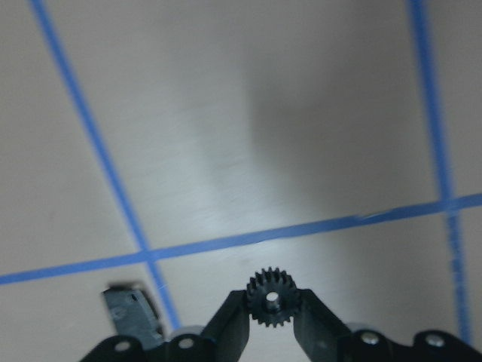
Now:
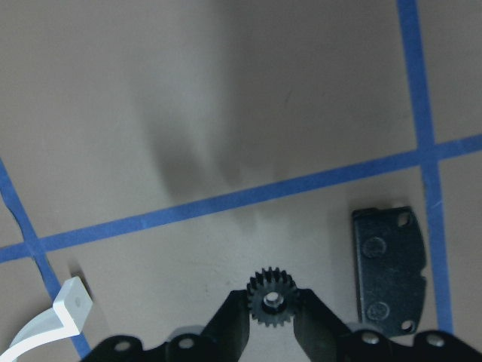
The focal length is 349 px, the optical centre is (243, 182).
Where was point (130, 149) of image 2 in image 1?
out of view
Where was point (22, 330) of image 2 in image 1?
out of view
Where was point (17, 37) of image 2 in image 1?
out of view
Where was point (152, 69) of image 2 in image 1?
out of view
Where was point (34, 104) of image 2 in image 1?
out of view
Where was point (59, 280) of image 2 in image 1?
out of view
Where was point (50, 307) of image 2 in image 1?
out of view
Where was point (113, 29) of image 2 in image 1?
out of view
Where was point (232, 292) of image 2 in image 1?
on the gripper
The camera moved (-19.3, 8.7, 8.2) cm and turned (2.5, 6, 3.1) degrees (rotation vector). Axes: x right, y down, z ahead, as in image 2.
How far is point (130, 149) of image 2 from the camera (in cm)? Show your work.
Match in image 1: out of view, so can't triangulate
Estimated depth: about 19.8 cm
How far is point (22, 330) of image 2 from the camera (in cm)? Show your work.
Match in image 1: out of view, so can't triangulate
Estimated depth: about 22.2 cm
